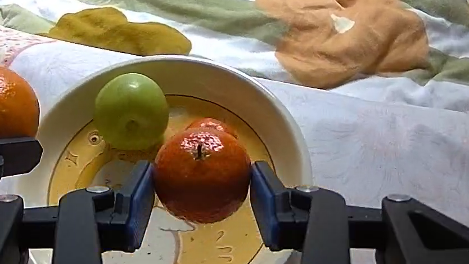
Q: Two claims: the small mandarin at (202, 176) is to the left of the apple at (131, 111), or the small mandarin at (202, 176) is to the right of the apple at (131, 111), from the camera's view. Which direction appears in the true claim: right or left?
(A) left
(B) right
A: (B)
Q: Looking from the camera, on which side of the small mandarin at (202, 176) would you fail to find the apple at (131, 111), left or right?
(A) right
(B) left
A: (A)
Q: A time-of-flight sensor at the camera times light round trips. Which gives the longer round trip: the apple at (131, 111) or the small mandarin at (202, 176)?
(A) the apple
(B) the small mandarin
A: (A)
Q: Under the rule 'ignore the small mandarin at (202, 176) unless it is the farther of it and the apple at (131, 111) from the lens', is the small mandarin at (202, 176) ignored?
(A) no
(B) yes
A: (B)
